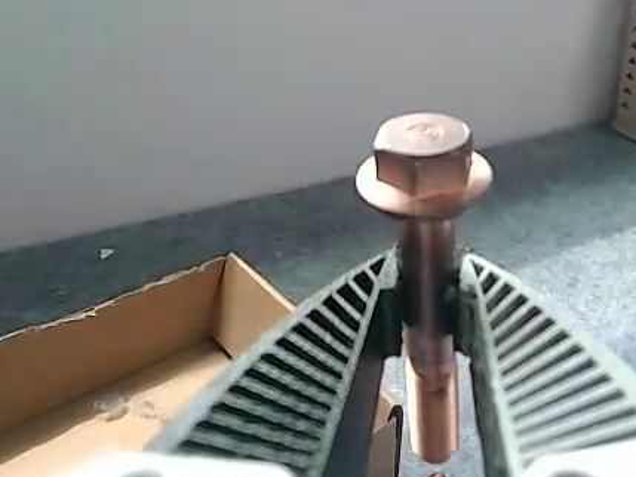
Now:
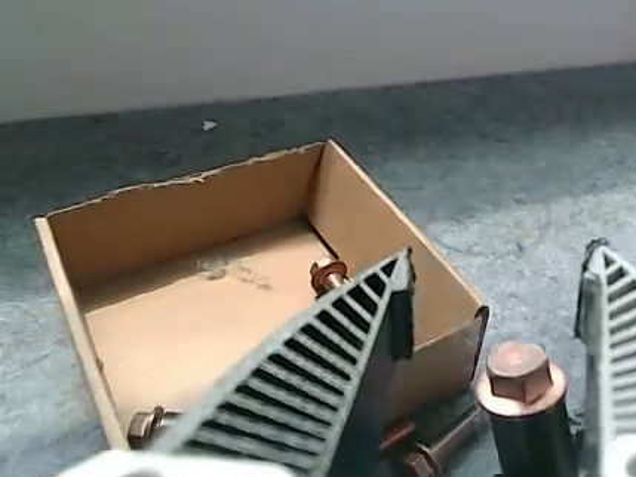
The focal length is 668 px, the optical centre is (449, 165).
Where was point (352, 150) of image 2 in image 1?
[257, 260]
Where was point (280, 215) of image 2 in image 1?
[184, 339]
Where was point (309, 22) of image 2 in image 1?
[203, 136]
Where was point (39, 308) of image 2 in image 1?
out of view
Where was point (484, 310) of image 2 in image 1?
[397, 410]
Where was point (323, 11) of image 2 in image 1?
[217, 123]
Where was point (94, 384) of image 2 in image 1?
out of view
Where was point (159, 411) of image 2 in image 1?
out of view
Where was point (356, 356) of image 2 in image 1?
on the gripper
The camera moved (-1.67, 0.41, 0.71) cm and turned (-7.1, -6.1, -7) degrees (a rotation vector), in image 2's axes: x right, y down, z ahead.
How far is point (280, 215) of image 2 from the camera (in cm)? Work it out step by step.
Match in image 1: (184, 339)
Lens distortion: small
Without the rotation = (184, 339) rotated by (7.1, 6.1, 7) degrees = (255, 221)
Disparity in x = 255 - 280 = -25 px
Pixels from centre = 255 - 449 = -194 px
Depth = (focal length * move right - pixels from centre * move ahead) / disparity = (668 * (-1.67) - (-194) * 0.71) / (-25) = (-1115.56 - (-137.74)) / (-25) = -977.82 / (-25) = 39.1 cm
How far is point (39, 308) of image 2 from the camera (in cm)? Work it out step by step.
Match in image 1: out of view, so can't triangulate
Estimated depth ~ 33.3 cm
